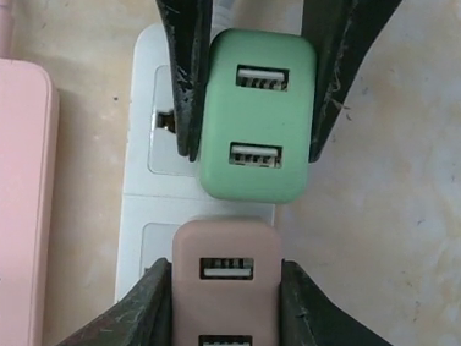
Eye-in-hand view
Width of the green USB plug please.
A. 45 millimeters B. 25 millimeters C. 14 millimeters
B. 25 millimeters
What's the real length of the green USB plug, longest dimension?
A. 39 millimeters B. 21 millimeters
A. 39 millimeters
